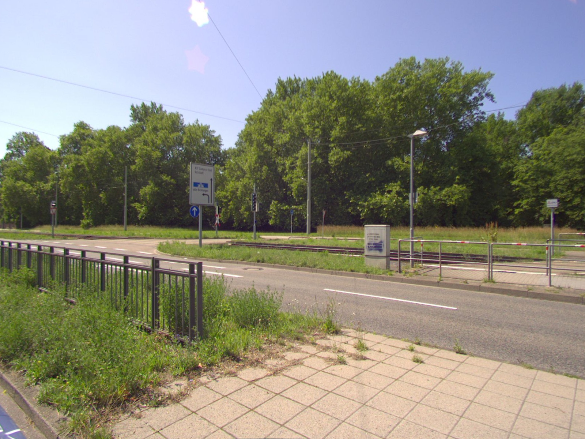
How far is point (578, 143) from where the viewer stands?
4171 cm

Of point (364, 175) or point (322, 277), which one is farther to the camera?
point (364, 175)

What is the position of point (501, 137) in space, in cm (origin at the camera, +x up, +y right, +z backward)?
(1338, 3485, -6308)

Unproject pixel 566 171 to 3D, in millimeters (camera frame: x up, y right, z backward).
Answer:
(5106, 29987, -41794)

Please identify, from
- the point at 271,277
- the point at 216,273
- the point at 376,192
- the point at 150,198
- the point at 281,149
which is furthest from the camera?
the point at 150,198

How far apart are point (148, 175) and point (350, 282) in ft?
214

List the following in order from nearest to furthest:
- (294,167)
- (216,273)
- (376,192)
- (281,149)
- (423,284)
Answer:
(423,284), (216,273), (376,192), (294,167), (281,149)

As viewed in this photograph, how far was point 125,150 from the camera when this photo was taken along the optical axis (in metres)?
72.7

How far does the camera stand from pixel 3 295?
6315 millimetres

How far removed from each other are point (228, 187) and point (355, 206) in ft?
67.3

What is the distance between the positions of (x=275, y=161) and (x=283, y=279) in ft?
153

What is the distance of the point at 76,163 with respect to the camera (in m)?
69.2

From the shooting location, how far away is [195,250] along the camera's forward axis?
58.8ft

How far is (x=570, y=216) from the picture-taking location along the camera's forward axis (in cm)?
4088

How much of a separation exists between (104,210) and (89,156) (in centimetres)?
1093

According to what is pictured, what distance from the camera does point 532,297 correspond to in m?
8.80

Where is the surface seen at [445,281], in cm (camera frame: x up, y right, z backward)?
(-165, 415, -1020)

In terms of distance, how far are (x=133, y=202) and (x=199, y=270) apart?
63035 mm

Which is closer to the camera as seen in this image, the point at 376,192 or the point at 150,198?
the point at 376,192

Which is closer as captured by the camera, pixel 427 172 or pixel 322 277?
pixel 322 277

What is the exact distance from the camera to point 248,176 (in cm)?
5369

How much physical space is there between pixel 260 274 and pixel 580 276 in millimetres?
9337

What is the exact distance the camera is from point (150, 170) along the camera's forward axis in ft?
224
